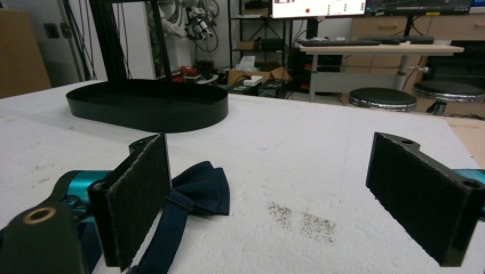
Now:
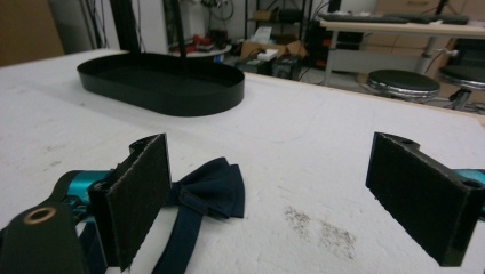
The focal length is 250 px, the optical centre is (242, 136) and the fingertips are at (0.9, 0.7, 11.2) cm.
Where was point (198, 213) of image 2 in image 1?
[184, 209]
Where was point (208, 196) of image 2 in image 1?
[195, 196]
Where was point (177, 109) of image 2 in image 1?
[165, 125]
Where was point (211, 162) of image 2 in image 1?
[196, 166]
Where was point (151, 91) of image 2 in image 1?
[138, 110]
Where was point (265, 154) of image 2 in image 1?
[249, 160]
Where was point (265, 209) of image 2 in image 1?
[250, 206]
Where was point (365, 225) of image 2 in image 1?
[344, 213]
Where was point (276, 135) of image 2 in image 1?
[259, 143]
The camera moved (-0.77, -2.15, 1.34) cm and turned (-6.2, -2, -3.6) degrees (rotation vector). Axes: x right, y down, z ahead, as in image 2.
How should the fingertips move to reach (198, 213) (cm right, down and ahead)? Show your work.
In image 1: (184, 209)
Lens distortion: small
Without the rotation = (184, 209) rotated by (6.2, 2, 3.6) degrees = (191, 177)
Disparity in y = 177 - 213 = -36 px
Pixels from centre = 177 - 136 = 41 px
Depth = (focal length * move down - pixels from centre * move ahead) / disparity = (250 * (-2.15) - 41 * 1.34) / (-36) = (-537.5 - 54.94) / (-36) = -592.44 / (-36) = 16.5 cm
Right of the camera = (x - centre x) * depth / focal length = (198 - 242) * 16.5 / 250 = -2.9 cm
Down from the camera = (y - centre y) * depth / focal length = (213 - 136) * 16.5 / 250 = 5.1 cm
From the fingertips = (right, down, depth) - fingertips = (-2.9, 5.1, 16.5) - (0.9, 0.7, 11.2) = (-3.8, 4.4, 5.3) cm
Between the fingers? no
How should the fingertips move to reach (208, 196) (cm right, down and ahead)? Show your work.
In image 1: (195, 196)
Lens distortion: small
Without the rotation = (195, 196) rotated by (6.2, 2, 3.6) degrees = (202, 165)
Disparity in y = 165 - 196 = -31 px
Pixels from centre = 165 - 136 = 29 px
Depth = (focal length * move down - pixels from centre * move ahead) / disparity = (250 * (-2.15) - 29 * 1.34) / (-31) = (-537.5 - 38.86) / (-31) = -576.36 / (-31) = 18.6 cm
Right of the camera = (x - centre x) * depth / focal length = (208 - 242) * 18.6 / 250 = -2.5 cm
Down from the camera = (y - centre y) * depth / focal length = (196 - 136) * 18.6 / 250 = 4.5 cm
From the fingertips = (right, down, depth) - fingertips = (-2.5, 4.5, 18.6) - (0.9, 0.7, 11.2) = (-3.4, 3.8, 7.4) cm
Between the fingers? no
